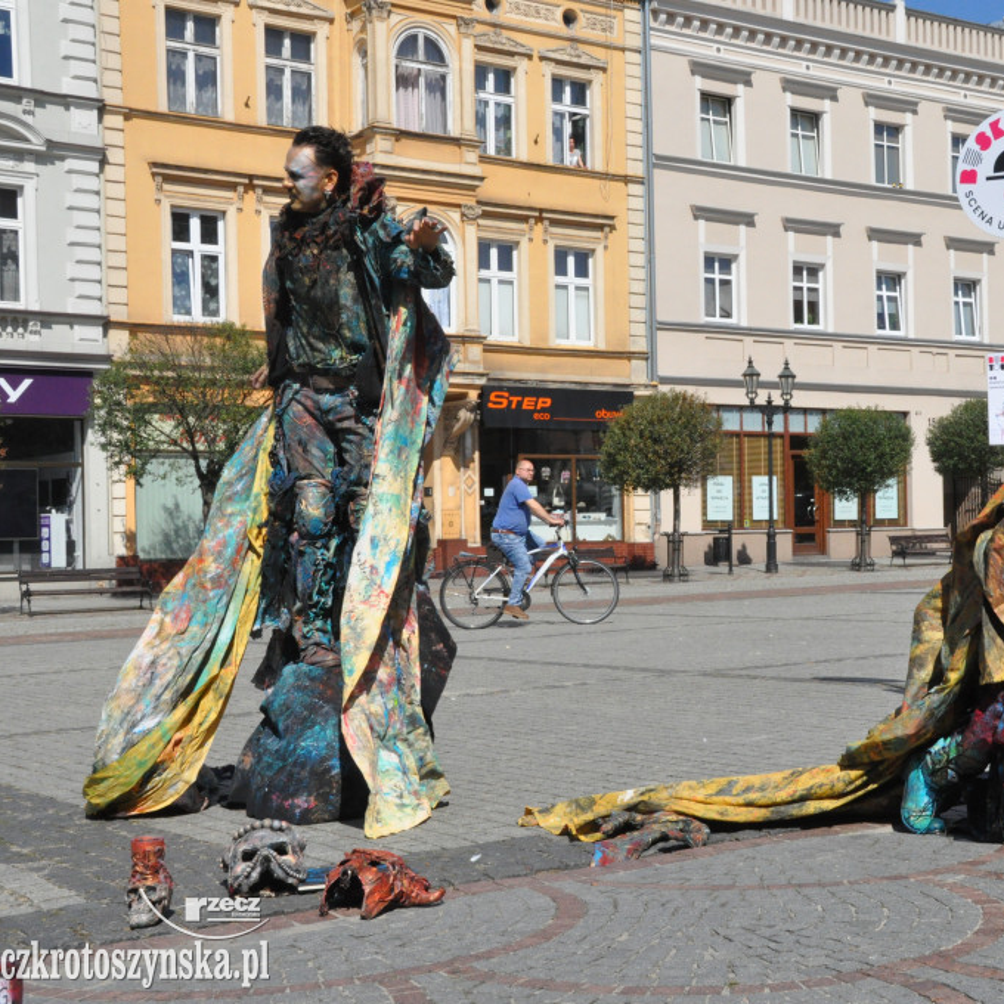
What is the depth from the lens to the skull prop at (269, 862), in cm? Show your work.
Edges: (220, 865), (305, 865)
True span across the view ≈ 25.7 cm
Span in pixels = 305 - 220 = 85 px
Focal length ≈ 1660 px
Distance = focal length × true span / span in pixels = 1660 × 25.7 / 85 = 501.9 cm
